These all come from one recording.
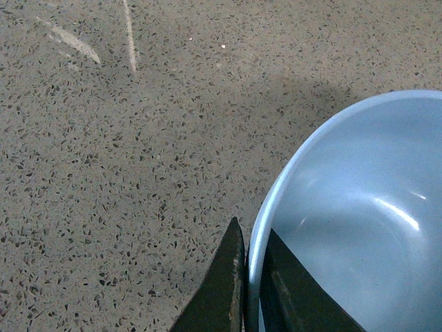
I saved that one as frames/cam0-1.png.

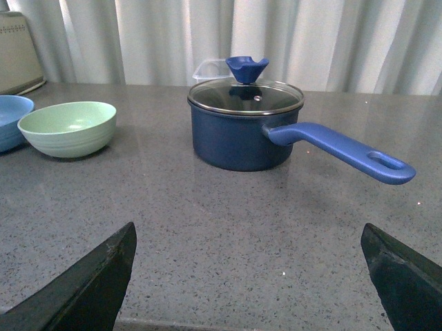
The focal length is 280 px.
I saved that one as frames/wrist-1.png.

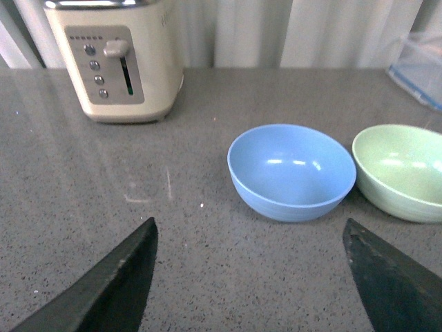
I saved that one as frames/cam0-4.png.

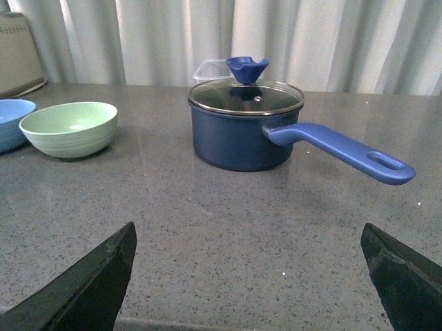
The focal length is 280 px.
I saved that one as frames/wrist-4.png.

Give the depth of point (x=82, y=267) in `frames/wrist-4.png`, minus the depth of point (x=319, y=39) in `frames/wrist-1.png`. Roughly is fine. -62 centimetres
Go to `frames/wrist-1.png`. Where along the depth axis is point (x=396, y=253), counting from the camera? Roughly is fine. 8 centimetres
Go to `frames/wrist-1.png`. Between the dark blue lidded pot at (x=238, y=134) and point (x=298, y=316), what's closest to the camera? point (x=298, y=316)
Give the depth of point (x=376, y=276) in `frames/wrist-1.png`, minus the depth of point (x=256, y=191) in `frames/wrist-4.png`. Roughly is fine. -26 centimetres
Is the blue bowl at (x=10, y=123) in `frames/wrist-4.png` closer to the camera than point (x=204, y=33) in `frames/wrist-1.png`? yes
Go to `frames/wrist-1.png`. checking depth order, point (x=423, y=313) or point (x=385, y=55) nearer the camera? point (x=423, y=313)
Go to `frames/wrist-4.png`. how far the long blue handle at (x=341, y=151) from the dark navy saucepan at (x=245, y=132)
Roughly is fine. 14 centimetres
